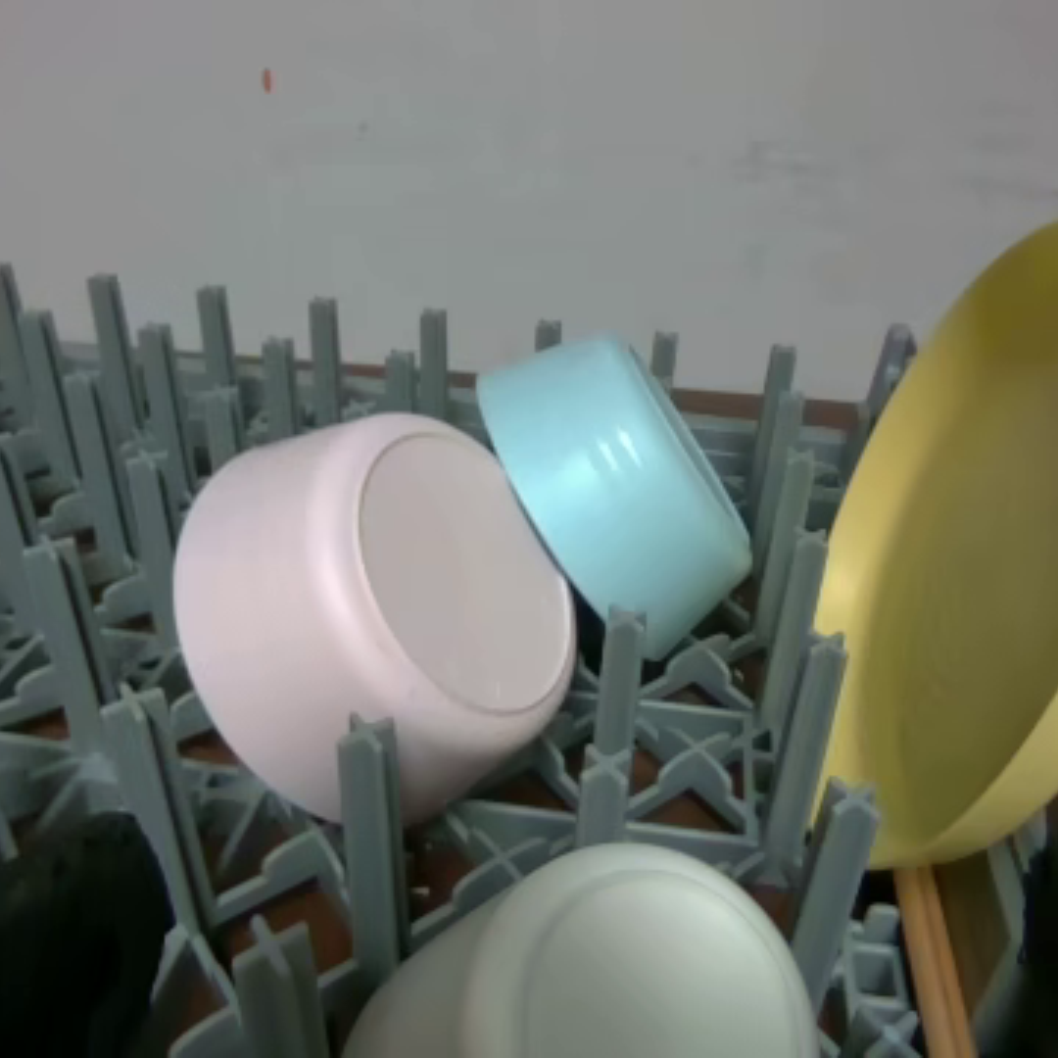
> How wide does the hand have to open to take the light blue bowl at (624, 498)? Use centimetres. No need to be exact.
6
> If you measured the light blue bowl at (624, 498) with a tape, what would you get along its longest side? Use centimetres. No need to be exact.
10
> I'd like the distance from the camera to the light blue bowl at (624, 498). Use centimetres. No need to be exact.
28
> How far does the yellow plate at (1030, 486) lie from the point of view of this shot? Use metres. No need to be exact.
0.26
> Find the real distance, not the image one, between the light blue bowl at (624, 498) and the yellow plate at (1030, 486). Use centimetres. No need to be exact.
11
